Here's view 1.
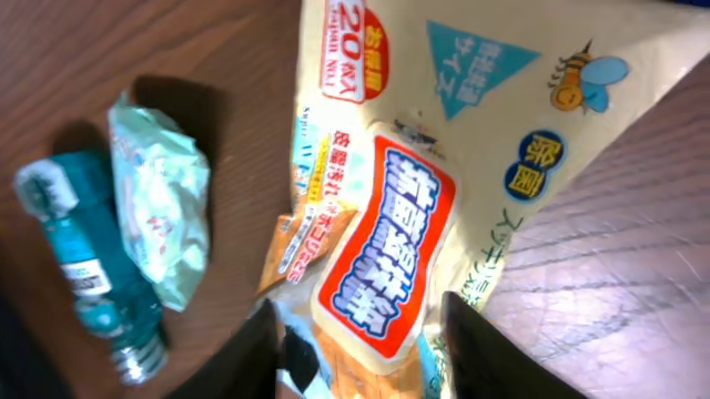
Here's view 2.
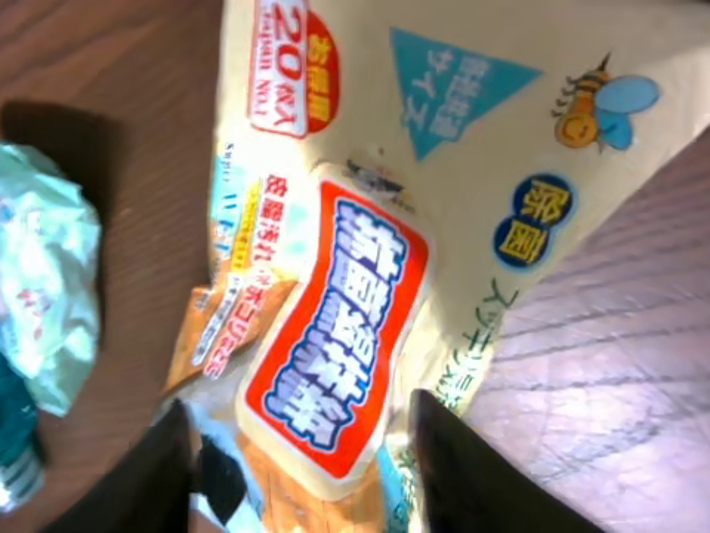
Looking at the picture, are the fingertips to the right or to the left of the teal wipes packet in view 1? Right.
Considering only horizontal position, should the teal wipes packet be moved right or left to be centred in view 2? Right.
